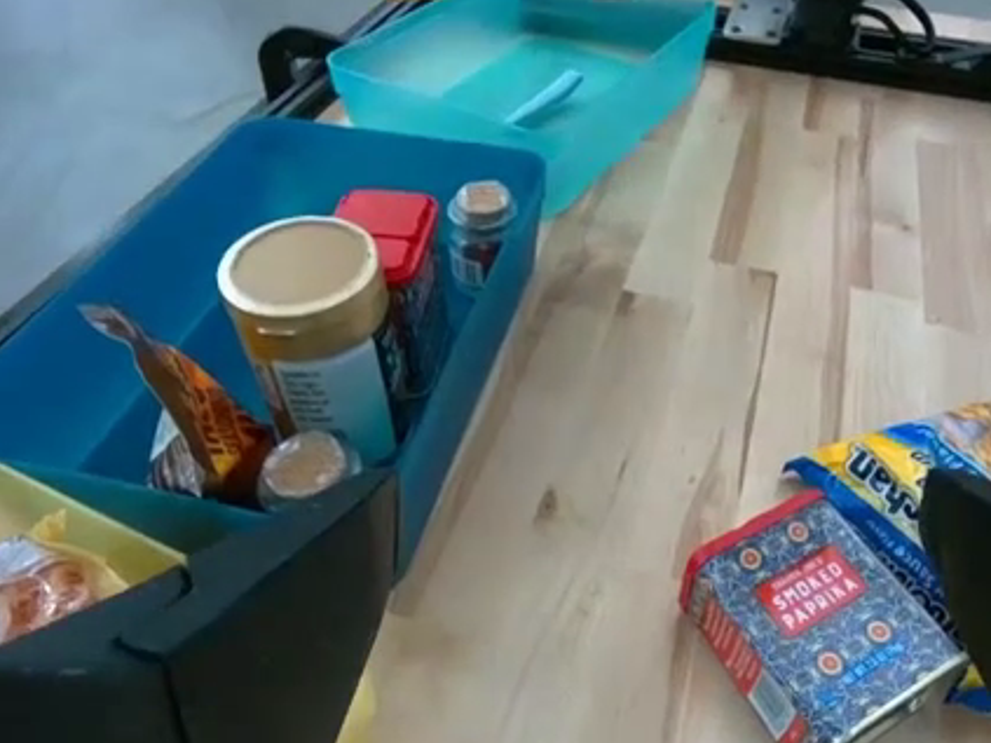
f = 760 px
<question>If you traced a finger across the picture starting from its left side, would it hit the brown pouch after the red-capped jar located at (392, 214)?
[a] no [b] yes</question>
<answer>a</answer>
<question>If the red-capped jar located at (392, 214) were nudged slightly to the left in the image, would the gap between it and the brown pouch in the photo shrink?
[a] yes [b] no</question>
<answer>a</answer>
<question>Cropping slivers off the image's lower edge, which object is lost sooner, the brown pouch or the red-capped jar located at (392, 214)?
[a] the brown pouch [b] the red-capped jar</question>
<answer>a</answer>
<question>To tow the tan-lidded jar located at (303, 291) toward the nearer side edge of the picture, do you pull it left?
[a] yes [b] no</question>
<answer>a</answer>
